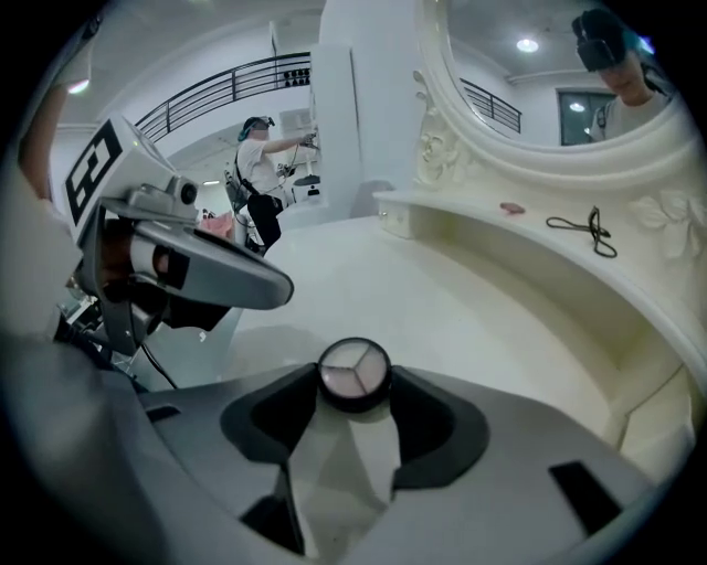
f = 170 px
Q1. Along the camera's optical axis, how much farther is the point at [357, 135] than the point at [456, 369] (cm)? A rough figure will do.
A1. 72

Q2. Which has more distance from the camera: the point at [415, 311] or the point at [317, 364]?
A2. point at [415, 311]

Q3. i need the depth for the compact located at [355, 371]
Answer in cm. A rough figure will do.
A3. 10

Q4. Range to the point at [303, 256] (cm)? A rough figure will do.
A4. 32

